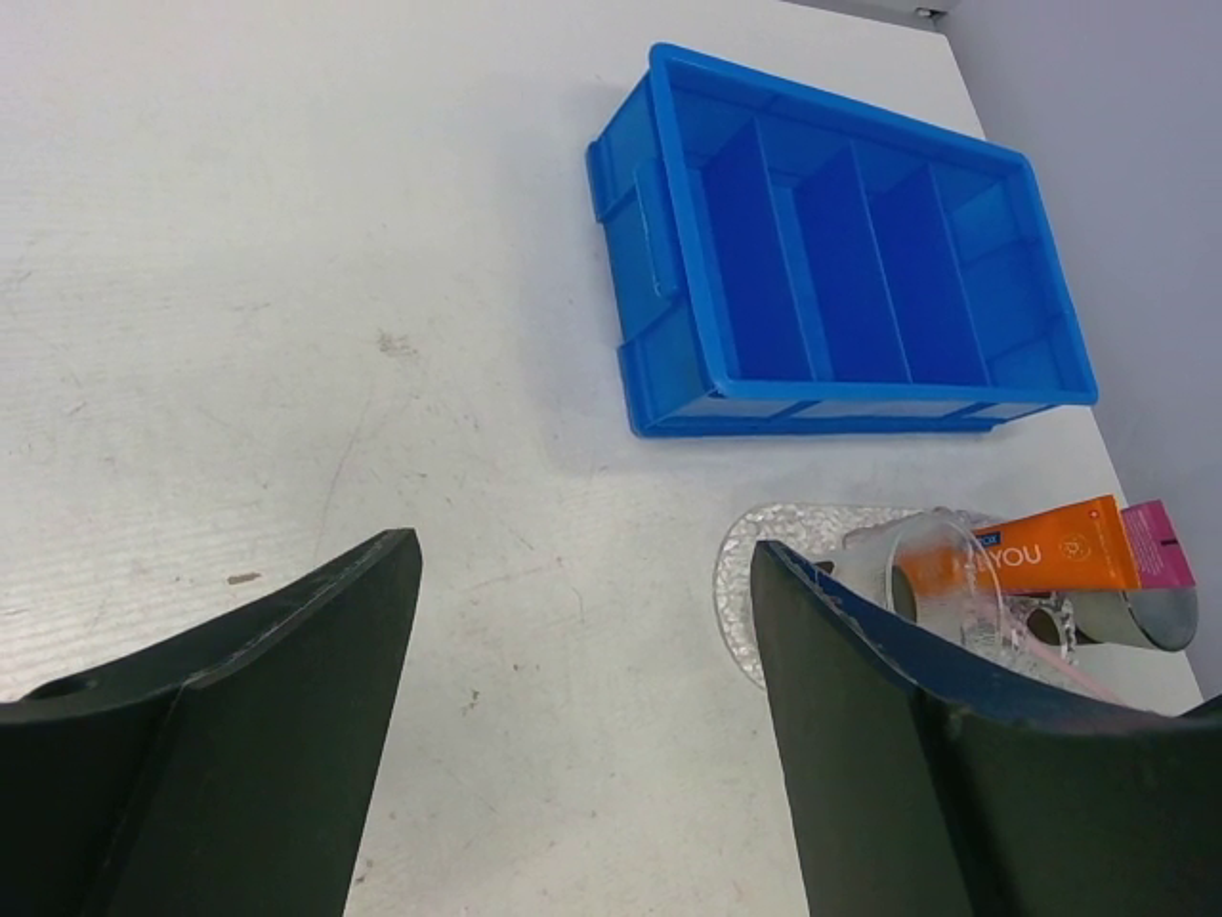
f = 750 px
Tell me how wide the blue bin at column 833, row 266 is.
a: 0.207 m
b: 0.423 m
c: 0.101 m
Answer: a: 0.207 m
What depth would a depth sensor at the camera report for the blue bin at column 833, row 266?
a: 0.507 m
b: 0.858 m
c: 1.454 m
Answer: a: 0.507 m
